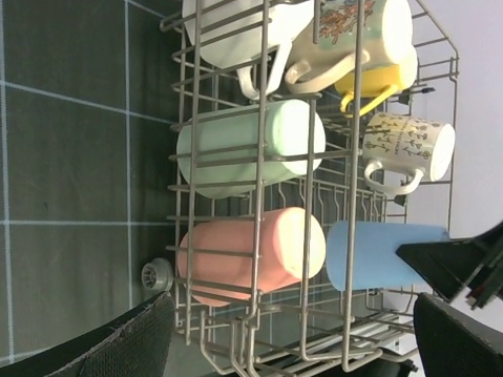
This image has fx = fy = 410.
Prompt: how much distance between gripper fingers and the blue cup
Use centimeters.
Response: About 31.3 centimetres.

